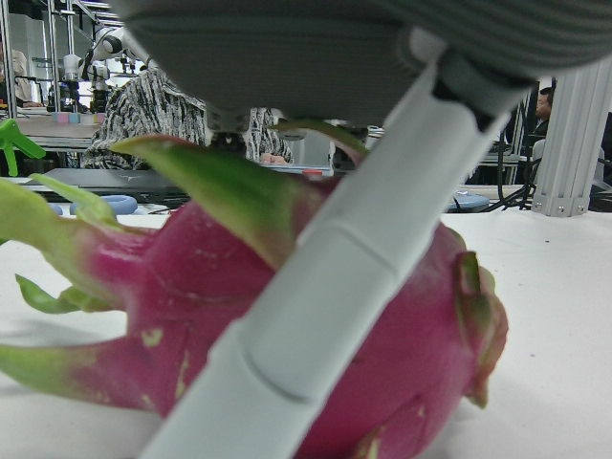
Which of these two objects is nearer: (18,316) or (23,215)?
(23,215)

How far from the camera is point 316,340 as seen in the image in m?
0.07

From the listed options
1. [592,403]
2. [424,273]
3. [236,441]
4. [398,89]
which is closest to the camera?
[236,441]

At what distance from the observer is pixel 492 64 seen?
6.6 cm

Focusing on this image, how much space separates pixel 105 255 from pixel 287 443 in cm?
9.0

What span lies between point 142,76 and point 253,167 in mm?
1386

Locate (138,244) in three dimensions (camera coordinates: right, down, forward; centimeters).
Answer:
(-5.0, 0.5, 13.1)

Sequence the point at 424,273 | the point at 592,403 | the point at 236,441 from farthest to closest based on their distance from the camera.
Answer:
the point at 592,403 > the point at 424,273 > the point at 236,441

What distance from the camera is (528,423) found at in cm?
18.2

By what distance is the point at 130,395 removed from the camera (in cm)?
13.6

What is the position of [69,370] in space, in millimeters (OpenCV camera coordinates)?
(-78, 47, 144)

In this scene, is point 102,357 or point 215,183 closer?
point 215,183

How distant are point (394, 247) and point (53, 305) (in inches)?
7.72

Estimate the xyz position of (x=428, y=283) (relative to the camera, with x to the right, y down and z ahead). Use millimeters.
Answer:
(32, 15, 117)

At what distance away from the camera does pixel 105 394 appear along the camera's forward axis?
14.3cm

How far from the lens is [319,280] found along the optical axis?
0.07m

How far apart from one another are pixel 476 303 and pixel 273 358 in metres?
0.08

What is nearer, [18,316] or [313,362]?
[313,362]

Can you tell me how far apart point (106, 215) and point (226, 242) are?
2.46 inches

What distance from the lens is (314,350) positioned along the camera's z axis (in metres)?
0.07

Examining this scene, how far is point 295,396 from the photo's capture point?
2.62 inches

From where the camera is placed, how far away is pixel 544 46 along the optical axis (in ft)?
0.20

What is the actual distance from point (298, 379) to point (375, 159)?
0.04 m
